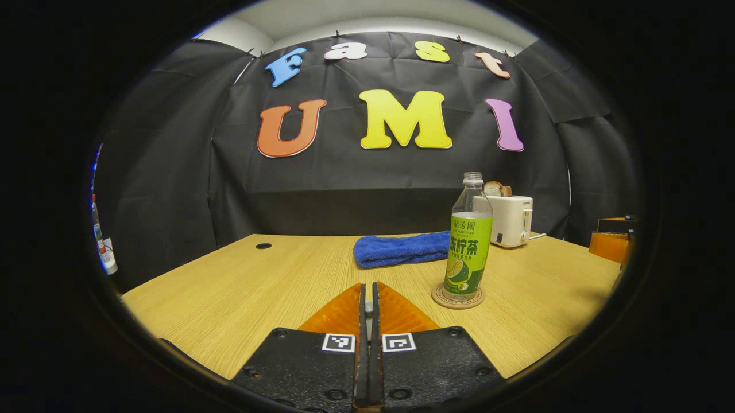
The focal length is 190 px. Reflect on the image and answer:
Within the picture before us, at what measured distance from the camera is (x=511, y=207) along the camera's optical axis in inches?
14.27

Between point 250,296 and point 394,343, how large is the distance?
0.27m

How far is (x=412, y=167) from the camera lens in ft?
1.96

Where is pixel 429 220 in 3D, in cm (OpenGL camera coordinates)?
(21.8, -3.9, -61.7)

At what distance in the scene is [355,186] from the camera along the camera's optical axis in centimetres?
61.1

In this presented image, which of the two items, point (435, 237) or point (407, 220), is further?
point (407, 220)

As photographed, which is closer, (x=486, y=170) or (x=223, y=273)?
(x=223, y=273)

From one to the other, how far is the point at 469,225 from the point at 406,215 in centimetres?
42.0

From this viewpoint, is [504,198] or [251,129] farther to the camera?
[251,129]

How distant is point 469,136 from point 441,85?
30.2 centimetres

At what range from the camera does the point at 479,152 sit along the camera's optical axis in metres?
0.57

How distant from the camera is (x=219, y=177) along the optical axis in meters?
0.63

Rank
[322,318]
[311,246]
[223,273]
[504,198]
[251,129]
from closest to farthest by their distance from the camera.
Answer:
[322,318] → [223,273] → [504,198] → [311,246] → [251,129]

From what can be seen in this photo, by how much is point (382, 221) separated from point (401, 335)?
0.56 m

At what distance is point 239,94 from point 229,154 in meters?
0.41

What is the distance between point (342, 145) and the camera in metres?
0.61

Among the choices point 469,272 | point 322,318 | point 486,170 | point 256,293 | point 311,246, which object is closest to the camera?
point 322,318

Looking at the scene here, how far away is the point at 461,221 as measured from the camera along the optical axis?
0.20 meters

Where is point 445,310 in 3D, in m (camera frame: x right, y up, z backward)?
(0.107, -0.154, -0.199)

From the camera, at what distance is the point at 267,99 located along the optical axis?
2.041ft

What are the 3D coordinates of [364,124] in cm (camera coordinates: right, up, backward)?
(-0.8, 35.7, -60.5)

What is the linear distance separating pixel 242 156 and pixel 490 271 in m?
0.94

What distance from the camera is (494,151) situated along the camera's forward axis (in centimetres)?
55.6
